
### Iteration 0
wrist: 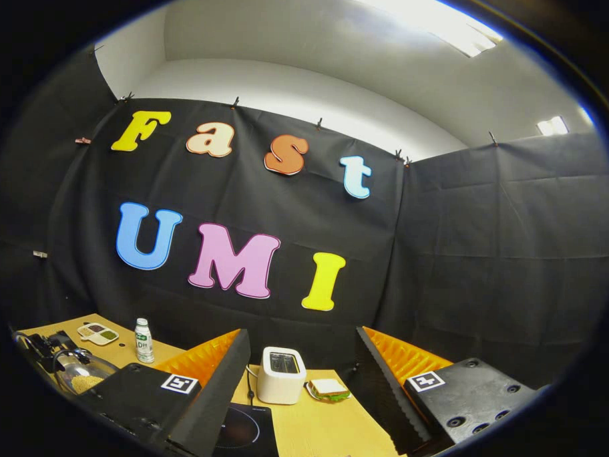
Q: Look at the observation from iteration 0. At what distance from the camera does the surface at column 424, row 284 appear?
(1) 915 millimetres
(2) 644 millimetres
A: (1) 915 millimetres

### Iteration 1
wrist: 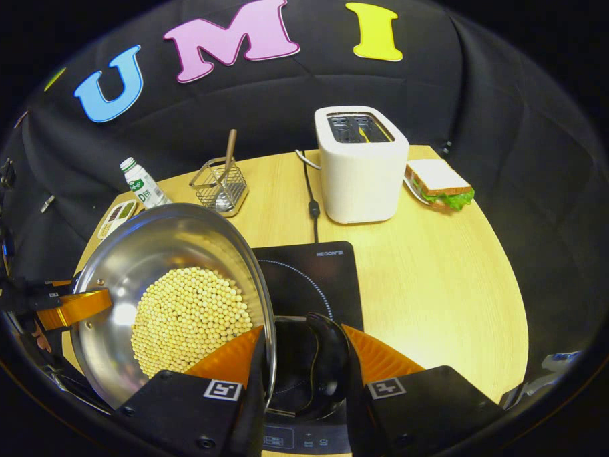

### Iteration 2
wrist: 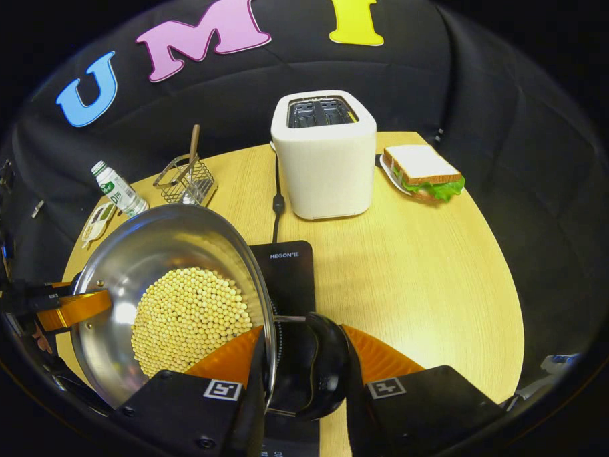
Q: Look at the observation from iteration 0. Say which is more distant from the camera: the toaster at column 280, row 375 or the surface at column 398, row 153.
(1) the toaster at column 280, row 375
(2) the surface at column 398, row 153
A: (2) the surface at column 398, row 153
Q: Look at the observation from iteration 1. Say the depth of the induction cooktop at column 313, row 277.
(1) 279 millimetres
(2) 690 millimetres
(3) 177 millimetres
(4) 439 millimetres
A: (1) 279 millimetres

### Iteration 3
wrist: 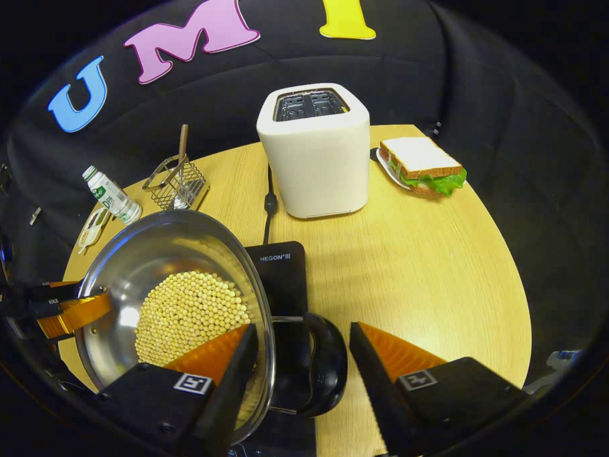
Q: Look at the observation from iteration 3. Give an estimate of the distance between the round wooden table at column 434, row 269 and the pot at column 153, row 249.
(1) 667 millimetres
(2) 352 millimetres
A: (2) 352 millimetres
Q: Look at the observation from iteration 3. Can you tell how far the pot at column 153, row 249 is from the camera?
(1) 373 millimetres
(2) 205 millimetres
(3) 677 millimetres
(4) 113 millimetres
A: (2) 205 millimetres

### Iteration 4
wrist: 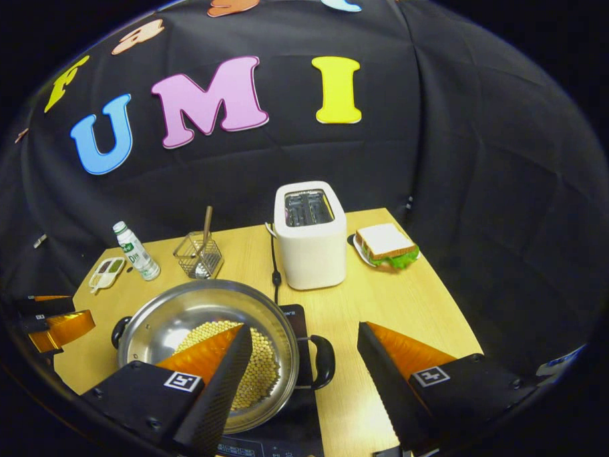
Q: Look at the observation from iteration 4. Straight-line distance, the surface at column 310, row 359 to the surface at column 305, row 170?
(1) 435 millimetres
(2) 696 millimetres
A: (2) 696 millimetres
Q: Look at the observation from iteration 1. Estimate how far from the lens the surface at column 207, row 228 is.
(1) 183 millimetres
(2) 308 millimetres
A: (1) 183 millimetres
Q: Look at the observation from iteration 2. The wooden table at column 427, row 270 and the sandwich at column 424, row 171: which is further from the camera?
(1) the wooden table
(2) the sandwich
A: (2) the sandwich
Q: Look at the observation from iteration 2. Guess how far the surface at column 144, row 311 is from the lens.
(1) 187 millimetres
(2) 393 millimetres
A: (1) 187 millimetres
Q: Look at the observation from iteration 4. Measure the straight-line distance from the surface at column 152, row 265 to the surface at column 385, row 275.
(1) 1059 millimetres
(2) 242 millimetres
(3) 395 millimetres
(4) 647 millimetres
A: (4) 647 millimetres
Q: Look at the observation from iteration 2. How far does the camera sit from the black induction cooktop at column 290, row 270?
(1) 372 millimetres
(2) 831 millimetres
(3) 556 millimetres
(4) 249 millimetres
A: (4) 249 millimetres
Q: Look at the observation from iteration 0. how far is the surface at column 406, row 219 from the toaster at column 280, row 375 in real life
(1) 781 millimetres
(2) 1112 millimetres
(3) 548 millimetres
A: (2) 1112 millimetres
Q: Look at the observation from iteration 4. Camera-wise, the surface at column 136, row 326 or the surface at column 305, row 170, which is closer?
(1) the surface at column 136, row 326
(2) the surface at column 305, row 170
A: (1) the surface at column 136, row 326
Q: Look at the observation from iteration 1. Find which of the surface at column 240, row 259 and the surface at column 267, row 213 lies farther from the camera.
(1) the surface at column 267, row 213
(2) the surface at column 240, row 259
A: (1) the surface at column 267, row 213
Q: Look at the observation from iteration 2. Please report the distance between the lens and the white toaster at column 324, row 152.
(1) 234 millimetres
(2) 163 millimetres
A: (1) 234 millimetres
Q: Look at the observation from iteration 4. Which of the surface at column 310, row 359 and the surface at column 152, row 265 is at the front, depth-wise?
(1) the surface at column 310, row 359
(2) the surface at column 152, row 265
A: (1) the surface at column 310, row 359
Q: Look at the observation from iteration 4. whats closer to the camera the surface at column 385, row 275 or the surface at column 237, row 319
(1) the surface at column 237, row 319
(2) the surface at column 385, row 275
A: (1) the surface at column 237, row 319
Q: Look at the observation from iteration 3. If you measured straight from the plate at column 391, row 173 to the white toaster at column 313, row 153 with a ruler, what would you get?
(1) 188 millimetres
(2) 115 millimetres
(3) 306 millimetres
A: (1) 188 millimetres
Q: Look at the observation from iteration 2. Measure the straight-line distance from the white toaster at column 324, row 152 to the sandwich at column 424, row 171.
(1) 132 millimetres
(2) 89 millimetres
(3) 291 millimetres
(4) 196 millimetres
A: (4) 196 millimetres
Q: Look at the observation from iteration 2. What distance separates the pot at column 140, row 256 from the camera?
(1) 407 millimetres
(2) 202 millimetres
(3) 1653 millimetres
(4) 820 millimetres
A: (2) 202 millimetres
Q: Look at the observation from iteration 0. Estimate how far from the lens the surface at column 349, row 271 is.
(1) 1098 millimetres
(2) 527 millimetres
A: (1) 1098 millimetres
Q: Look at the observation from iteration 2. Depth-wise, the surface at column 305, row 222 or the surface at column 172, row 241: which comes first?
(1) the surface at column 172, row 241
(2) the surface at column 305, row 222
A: (1) the surface at column 172, row 241
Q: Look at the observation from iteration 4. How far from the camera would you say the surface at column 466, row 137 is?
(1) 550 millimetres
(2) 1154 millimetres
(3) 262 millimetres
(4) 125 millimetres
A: (1) 550 millimetres
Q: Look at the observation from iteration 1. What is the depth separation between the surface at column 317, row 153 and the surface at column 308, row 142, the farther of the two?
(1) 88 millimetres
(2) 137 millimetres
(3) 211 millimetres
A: (2) 137 millimetres
